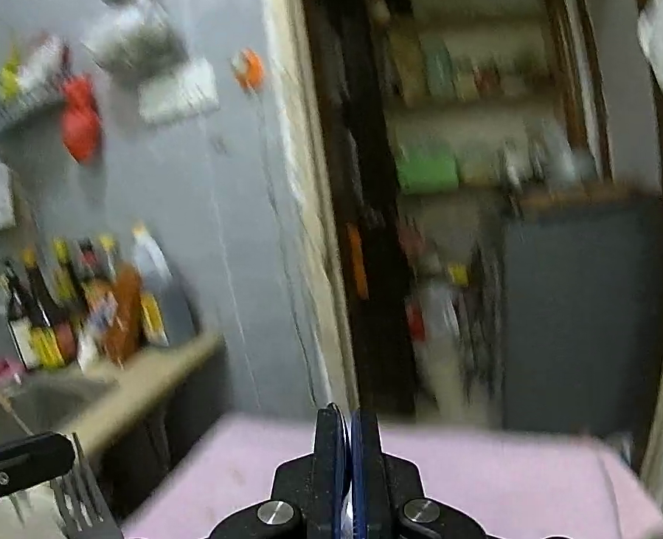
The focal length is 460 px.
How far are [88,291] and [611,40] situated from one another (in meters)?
1.737

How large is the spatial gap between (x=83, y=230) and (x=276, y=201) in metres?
0.510

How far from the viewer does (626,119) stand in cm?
122.9

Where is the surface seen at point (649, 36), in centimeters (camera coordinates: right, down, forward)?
(49.5, -38.1, 51.6)

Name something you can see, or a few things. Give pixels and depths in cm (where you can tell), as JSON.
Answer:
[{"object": "wooden counter", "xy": [156, 377], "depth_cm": 74.9}, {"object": "metal fork", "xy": [78, 498]}, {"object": "sink", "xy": [39, 399], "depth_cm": 77.6}]

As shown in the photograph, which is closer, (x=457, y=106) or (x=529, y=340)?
(x=529, y=340)

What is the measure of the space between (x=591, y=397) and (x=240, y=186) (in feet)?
3.475

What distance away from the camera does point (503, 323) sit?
1.126m

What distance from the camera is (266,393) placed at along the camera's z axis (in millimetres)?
931

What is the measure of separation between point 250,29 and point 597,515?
87.5cm

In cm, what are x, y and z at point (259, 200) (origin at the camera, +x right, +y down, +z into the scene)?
(-13.1, -12.7, 82.3)

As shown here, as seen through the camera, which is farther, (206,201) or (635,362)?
(635,362)

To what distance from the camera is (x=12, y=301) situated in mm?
832

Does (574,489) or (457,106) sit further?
(457,106)

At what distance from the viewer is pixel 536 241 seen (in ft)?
3.361

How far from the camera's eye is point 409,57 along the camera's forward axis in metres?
1.848

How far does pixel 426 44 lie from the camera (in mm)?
1837

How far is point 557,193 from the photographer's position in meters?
1.093
